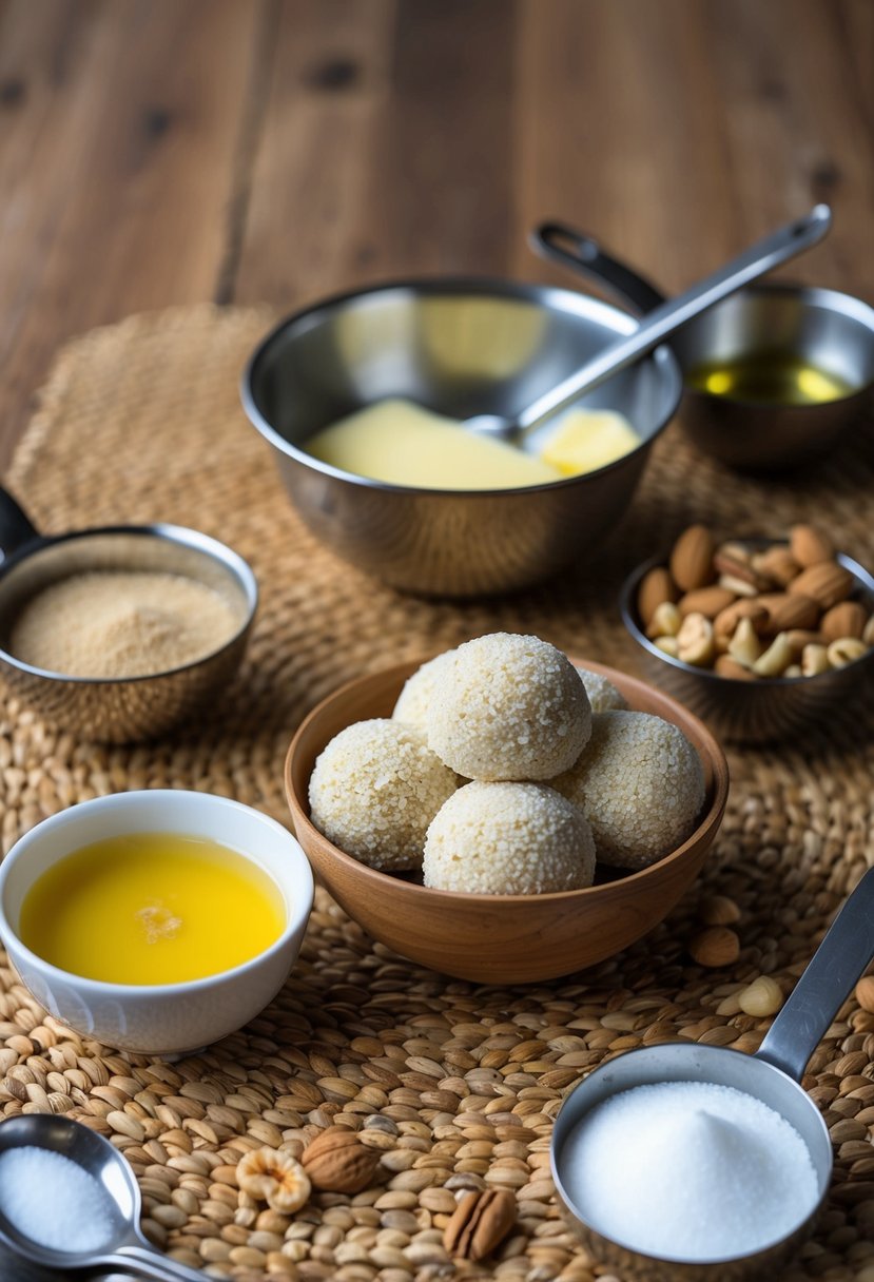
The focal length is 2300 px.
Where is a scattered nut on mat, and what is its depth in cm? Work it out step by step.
Position in the image: (340, 1162)
Edge pixels: (304, 1151), (374, 1172)
Span in pixels = √((374 − 304)² + (1172 − 1151)²) = 73 px
Actual span ≈ 2.0 cm
Distance from the camera = focal length × actual span / span in pixels = 2300 × 2.0 / 73 = 63.0 cm
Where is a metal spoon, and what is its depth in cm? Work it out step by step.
Position in the image: (664, 324)
Edge pixels: (471, 431), (831, 213)
Span in pixels = √((831 − 471)² + (431 − 213)²) = 421 px
Actual span ≈ 15.9 cm
Distance from the camera = focal length × actual span / span in pixels = 2300 × 15.9 / 421 = 86.9 cm
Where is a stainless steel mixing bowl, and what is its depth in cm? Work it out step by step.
Position in the image: (460, 384)
Edge pixels: (245, 403), (653, 441)
Span in pixels = √((653 − 245)² + (441 − 403)²) = 410 px
Actual span ≈ 16.1 cm
Distance from the camera = focal length × actual span / span in pixels = 2300 × 16.1 / 410 = 90.3 cm
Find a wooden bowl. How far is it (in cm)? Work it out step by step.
Position in the image: (500, 919)
Edge pixels: (296, 835), (688, 885)
Span in pixels = √((688 − 296)² + (885 − 835)²) = 395 px
Actual span ≈ 11.4 cm
Distance from the camera = focal length × actual span / span in pixels = 2300 × 11.4 / 395 = 66.4 cm
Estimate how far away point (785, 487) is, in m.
0.94
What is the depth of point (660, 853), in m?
0.67
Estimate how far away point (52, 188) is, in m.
1.20
